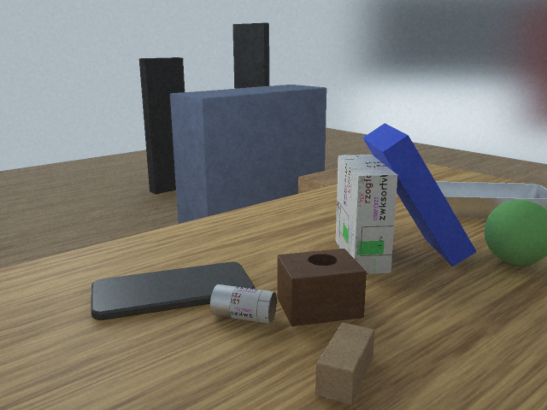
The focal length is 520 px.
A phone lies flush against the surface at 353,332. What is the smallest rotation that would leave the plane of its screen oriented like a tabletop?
0°
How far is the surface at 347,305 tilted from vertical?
0°
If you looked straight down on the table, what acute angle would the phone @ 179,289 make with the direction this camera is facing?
72°
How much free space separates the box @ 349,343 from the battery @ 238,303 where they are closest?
6 cm
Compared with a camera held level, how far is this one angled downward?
18°
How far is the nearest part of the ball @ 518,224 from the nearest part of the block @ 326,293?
16 cm
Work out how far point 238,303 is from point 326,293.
7 cm
